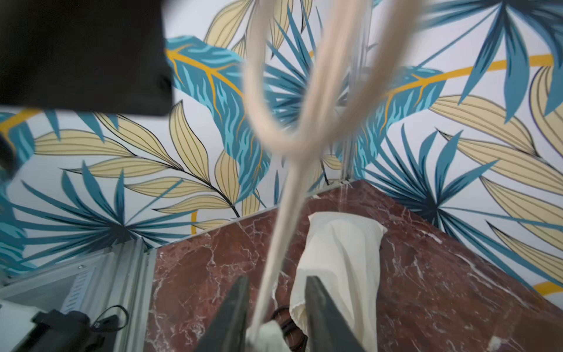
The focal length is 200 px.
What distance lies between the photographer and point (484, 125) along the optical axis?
15.71 inches

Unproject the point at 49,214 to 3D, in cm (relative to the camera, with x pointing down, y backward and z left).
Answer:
(9.2, -46.4, 53.6)

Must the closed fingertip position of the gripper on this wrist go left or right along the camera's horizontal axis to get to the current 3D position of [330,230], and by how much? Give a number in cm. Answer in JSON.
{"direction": "right", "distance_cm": 11.3}

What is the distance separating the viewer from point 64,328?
0.831 ft

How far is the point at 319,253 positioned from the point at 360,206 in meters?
0.30

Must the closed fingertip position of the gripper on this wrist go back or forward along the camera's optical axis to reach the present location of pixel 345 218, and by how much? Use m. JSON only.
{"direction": "forward", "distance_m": 0.363}

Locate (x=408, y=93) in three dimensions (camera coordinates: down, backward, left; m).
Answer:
(-0.196, -0.520, -0.347)

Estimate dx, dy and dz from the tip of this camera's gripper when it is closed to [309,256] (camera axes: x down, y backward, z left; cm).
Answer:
(10.3, -29.6, -6.4)

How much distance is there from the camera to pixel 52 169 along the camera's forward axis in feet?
1.42

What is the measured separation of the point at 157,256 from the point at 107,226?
0.16 m

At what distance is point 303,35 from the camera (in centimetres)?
53.0

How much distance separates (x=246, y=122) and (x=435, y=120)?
0.48m

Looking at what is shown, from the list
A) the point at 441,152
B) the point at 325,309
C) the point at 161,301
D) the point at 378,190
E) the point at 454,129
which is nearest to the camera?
the point at 325,309

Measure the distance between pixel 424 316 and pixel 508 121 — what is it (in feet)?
1.22

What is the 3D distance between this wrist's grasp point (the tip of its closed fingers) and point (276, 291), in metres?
0.37

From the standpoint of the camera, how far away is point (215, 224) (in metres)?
0.66

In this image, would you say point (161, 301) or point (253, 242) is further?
point (253, 242)

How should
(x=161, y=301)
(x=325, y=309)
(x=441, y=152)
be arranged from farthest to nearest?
1. (x=441, y=152)
2. (x=161, y=301)
3. (x=325, y=309)

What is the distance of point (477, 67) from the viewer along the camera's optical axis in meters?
0.39

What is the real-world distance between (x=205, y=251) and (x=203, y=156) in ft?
0.78

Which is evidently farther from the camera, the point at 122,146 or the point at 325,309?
the point at 122,146

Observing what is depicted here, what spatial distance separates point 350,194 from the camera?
0.67m

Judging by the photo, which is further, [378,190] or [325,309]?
[378,190]

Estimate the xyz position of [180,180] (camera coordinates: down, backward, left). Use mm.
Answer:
(19, -552, 268)

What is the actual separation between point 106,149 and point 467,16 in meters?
0.81

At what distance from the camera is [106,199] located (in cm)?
49.8

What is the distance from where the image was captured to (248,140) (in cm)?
58.5
